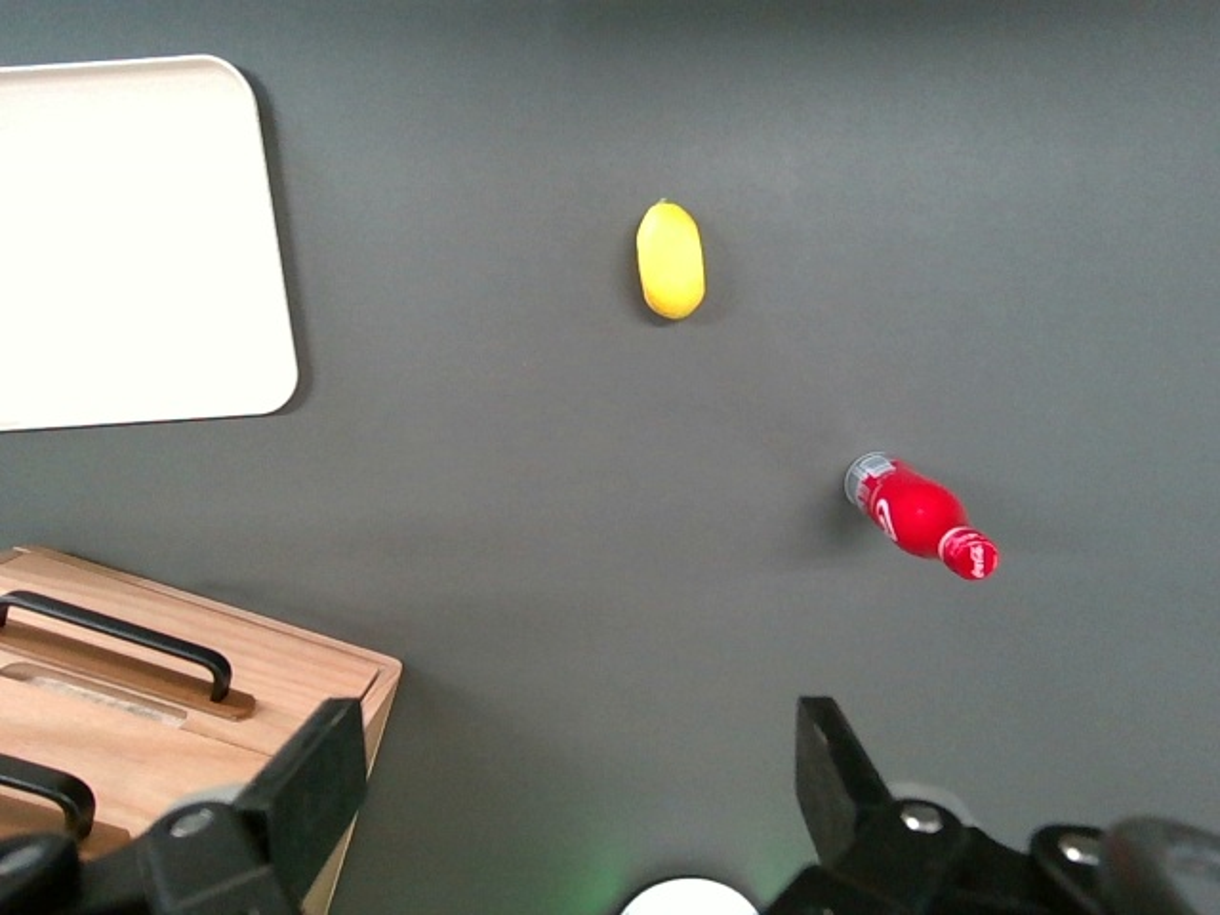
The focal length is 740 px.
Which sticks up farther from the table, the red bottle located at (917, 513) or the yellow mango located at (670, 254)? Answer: red bottle
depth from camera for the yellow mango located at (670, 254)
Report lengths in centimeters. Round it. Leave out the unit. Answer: 52
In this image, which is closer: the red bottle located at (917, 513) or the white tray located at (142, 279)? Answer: red bottle
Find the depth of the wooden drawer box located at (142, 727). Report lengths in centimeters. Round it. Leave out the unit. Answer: 45
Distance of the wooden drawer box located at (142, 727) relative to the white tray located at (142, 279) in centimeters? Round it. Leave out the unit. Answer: 33
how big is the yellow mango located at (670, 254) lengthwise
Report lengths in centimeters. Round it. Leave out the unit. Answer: 8
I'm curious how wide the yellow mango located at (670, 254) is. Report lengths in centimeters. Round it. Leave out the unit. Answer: 4
